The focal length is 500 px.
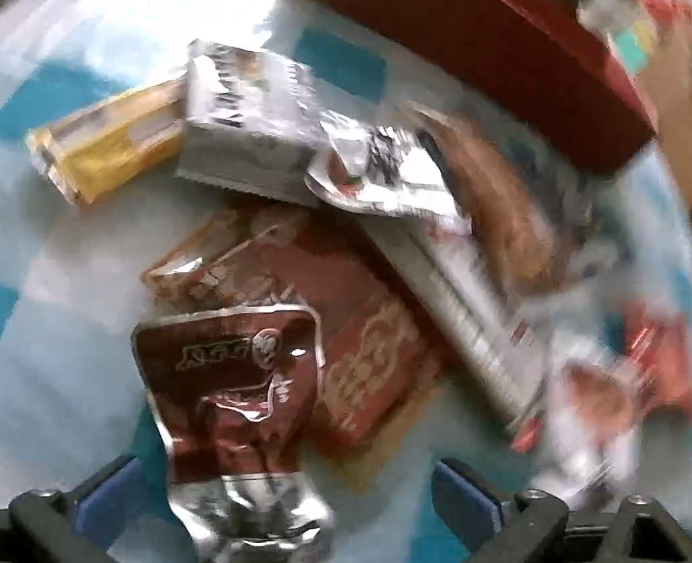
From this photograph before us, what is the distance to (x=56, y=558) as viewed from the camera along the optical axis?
6.0cm

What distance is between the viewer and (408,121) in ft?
0.864

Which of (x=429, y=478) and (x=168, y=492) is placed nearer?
(x=168, y=492)

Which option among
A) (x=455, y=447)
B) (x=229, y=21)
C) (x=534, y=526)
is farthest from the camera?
(x=229, y=21)

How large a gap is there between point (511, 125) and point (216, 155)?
9.07 inches

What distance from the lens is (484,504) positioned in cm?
10.2

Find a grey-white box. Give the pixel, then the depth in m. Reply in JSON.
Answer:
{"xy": [245, 119], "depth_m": 0.172}

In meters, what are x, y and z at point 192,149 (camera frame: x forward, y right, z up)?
(0.167, -0.053, 0.048)

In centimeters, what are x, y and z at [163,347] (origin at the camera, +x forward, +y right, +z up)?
(14.3, -5.6, -1.9)

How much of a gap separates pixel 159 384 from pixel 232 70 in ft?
0.412

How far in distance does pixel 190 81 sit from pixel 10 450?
0.148 metres

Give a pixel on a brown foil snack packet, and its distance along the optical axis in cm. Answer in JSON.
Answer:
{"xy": [235, 392], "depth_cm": 14.8}

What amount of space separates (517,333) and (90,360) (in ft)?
0.564

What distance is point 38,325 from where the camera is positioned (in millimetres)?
138

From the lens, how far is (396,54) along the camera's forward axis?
30.2cm

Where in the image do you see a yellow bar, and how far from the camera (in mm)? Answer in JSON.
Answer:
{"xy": [109, 143], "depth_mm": 167}

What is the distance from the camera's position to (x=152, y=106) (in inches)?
7.18

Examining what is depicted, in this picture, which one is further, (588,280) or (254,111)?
(588,280)

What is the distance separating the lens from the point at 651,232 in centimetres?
35.7

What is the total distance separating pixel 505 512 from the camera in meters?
0.095
